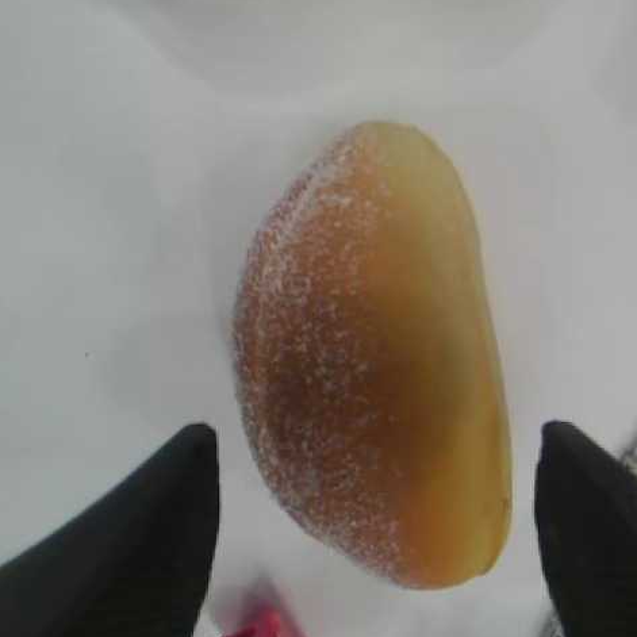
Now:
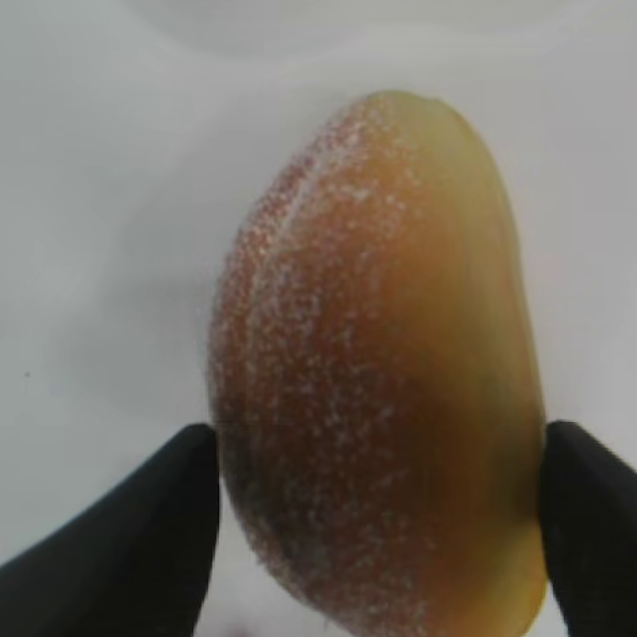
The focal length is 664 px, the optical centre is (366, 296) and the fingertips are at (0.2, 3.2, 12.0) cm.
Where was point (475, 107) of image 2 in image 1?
[445, 131]
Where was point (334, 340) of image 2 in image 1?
[322, 311]
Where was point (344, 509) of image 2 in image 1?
[329, 441]
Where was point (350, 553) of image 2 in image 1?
[335, 476]
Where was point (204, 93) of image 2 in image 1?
[223, 123]
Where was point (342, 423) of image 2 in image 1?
[329, 375]
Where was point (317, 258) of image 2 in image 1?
[310, 250]
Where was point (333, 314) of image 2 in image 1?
[322, 291]
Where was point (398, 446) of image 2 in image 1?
[372, 394]
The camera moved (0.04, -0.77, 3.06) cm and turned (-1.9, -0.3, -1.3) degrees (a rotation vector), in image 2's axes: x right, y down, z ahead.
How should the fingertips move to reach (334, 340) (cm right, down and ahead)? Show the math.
Match in image 1: (322, 311)
Lens distortion: small
Corrected for the turn = (322, 311) rotated by (1.9, 0.3, 1.3) degrees = (325, 288)
Disparity in y = 288 − 340 = -52 px
Pixels from centre = 288 − 296 = -8 px
Depth = (focal length × move down − pixels from centre × move ahead) ÷ disparity = (664 × (-0.77) − (-8) × 3.06) ÷ (-52) = (-511.28 − (-24.48)) ÷ (-52) = -486.8 ÷ (-52) = 9.4 cm
Right of the camera = (x − centre x) × depth ÷ focal length = (334 − 366) × 9.4 ÷ 664 = -0.5 cm
Down from the camera = (y − centre y) × depth ÷ focal length = (340 − 296) × 9.4 ÷ 664 = 0.6 cm
Offset = (right, down, depth) − fingertips = (-0.5, 0.6, 9.4) − (0.2, 3.2, 12.0) = (-0.7, -2.6, -2.6) cm
Between the fingers? no
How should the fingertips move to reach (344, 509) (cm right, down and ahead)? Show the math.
Match in image 1: (329, 441)
Lens distortion: small
Corrected for the turn = (329, 441) rotated by (1.9, 0.3, 1.3) degrees = (330, 417)
Disparity in y = 417 − 509 = -92 px
Pixels from centre = 417 − 296 = 121 px
Depth = (focal length × move down − pixels from centre × move ahead) ÷ disparity = (664 × (-0.77) − 121 × 3.06) ÷ (-92) = (-511.28 − 370.26) ÷ (-92) = -881.54 ÷ (-92) = 9.6 cm
Right of the camera = (x − centre x) × depth ÷ focal length = (344 − 366) × 9.6 ÷ 664 = -0.3 cm
Down from the camera = (y − centre y) × depth ÷ focal length = (509 − 296) × 9.6 ÷ 664 = 3.1 cm
Offset = (right, down, depth) − fingertips = (-0.3, 3.1, 9.6) − (0.2, 3.2, 12.0) = (-0.5, -0.1, -2.4) cm
Between the fingers? yes
